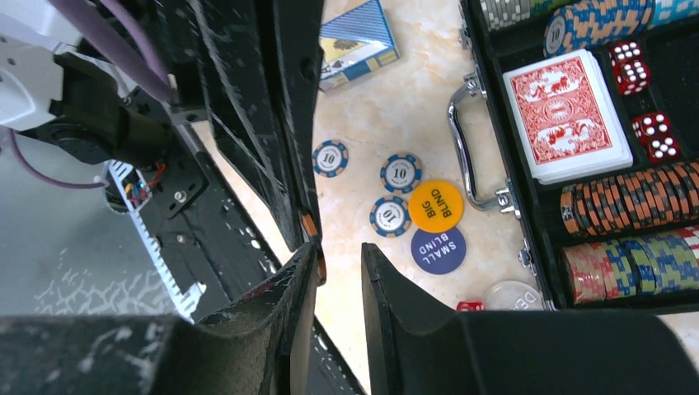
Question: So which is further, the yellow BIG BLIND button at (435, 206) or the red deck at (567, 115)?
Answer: The yellow BIG BLIND button.

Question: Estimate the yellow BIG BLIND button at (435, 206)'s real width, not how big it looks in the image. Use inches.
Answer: Maybe 1.9 inches.

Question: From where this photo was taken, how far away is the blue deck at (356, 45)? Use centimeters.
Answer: The depth is 36.0 centimeters.

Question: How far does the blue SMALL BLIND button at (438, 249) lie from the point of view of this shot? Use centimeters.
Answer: Roughly 31.7 centimeters from the viewpoint.

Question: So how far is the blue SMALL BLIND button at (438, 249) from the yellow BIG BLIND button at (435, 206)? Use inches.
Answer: Looks like 1.5 inches.

